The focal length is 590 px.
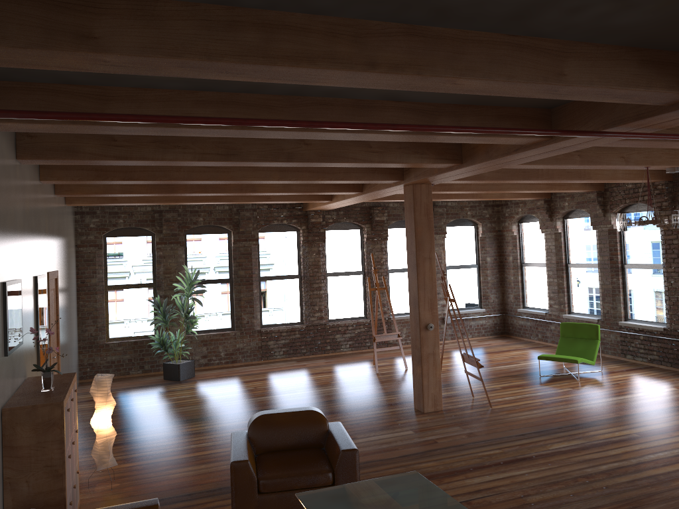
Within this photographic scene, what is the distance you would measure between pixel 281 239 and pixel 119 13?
9958 millimetres

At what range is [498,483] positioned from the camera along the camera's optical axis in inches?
215

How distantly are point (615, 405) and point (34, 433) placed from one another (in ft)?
22.8

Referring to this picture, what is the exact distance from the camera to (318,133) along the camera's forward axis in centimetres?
448

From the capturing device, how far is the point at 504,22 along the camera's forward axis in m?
3.10

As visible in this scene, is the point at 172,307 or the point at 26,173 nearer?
the point at 26,173

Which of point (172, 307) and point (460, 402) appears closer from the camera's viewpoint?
point (460, 402)

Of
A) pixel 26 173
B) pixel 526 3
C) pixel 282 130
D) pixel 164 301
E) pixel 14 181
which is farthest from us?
pixel 164 301

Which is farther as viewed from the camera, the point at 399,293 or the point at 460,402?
the point at 399,293

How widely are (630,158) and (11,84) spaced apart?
6.81 meters

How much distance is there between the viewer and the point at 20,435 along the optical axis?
13.8 ft

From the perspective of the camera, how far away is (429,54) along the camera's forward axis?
3095 millimetres

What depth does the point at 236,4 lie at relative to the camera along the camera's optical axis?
2.73 m

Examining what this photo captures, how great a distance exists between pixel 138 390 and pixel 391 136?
7405 millimetres

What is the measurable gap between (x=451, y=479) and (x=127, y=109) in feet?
14.3

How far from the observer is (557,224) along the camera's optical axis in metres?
12.2

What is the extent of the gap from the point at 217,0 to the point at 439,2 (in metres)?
1.04

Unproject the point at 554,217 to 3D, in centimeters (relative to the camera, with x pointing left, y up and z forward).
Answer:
(-449, 20, 1228)

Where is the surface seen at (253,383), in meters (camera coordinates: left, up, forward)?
(1.48, -2.69, 10.11)

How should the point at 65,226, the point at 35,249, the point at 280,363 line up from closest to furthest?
the point at 35,249, the point at 65,226, the point at 280,363

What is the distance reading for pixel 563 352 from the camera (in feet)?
33.0

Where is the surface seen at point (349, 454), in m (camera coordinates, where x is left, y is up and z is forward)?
(-0.09, -1.89, 4.89)

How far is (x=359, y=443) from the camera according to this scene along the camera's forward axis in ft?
22.2
